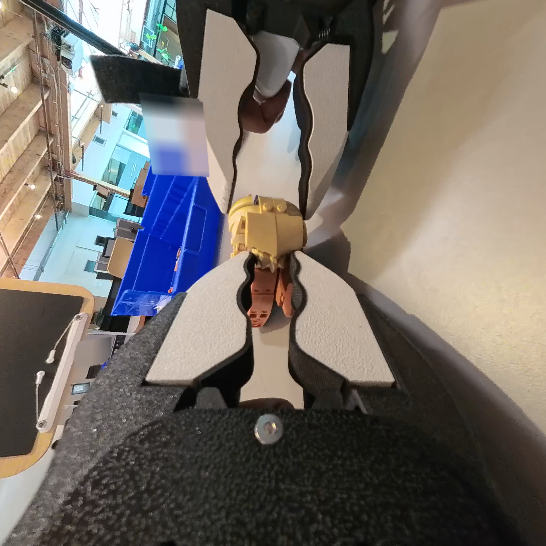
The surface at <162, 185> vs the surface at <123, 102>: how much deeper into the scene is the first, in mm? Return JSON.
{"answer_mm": 258}
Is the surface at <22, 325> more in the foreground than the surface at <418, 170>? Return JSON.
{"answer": false}
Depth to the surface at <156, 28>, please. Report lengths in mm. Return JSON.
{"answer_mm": 4712}
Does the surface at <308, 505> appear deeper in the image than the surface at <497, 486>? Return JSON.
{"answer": false}
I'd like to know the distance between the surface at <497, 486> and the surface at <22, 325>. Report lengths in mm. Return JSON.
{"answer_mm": 689}
